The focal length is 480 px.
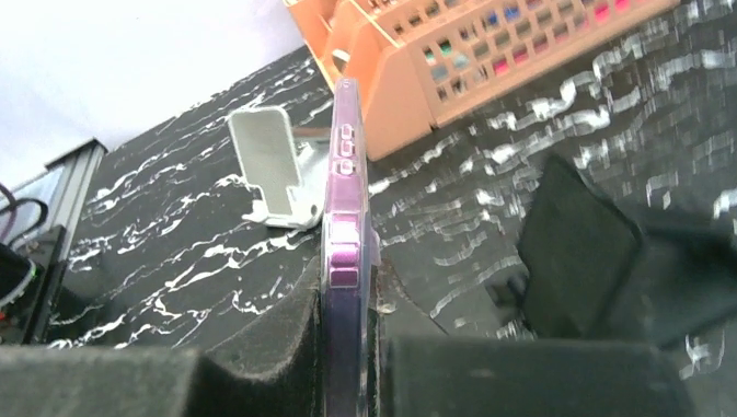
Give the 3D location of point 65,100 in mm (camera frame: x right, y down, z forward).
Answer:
(-448, -160, 704)

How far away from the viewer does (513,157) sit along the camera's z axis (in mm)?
374

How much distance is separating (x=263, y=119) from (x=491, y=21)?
0.206m

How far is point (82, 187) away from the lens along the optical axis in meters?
0.663

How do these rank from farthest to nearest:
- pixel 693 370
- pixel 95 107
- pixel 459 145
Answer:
pixel 95 107
pixel 459 145
pixel 693 370

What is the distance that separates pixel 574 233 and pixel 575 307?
0.035 meters

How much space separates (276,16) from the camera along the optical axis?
0.709 metres

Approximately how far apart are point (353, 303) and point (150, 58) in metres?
0.718

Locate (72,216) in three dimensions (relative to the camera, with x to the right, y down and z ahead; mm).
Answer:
(-380, 10, 612)

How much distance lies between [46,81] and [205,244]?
1.440 ft

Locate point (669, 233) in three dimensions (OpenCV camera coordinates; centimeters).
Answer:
(12.5, 1.1, 19.3)

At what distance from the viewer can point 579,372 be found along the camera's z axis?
3.3 cm

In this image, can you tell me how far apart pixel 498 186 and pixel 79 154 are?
2.258ft

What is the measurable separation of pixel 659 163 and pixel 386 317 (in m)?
0.300

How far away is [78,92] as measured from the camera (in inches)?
27.61

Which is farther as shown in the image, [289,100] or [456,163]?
[289,100]

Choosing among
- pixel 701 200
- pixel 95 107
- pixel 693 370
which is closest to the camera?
pixel 693 370

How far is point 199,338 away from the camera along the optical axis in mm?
371

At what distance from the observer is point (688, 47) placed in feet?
1.257

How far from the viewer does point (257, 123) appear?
1.260ft

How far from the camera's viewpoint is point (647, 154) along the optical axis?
1.064ft

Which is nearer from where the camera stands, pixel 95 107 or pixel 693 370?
pixel 693 370

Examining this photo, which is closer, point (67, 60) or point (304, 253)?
point (304, 253)
